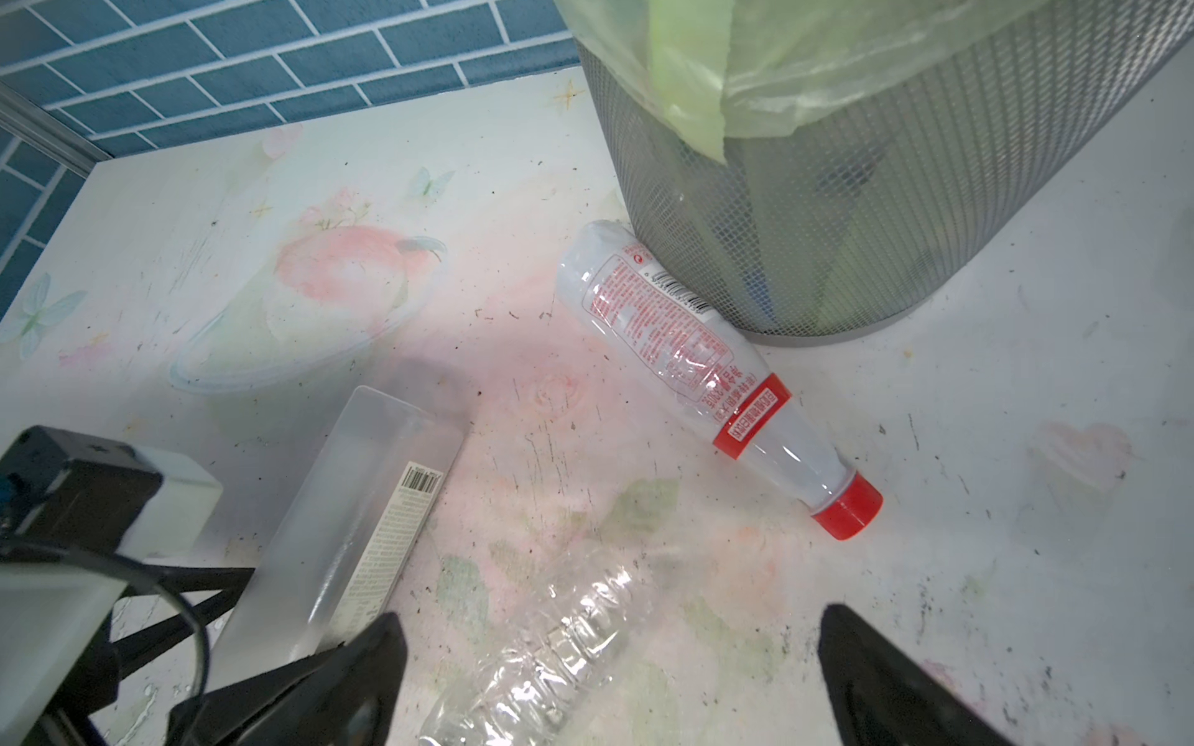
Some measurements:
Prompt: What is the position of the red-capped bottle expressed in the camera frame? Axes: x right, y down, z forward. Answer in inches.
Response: [1.8, -0.5, 8.3]

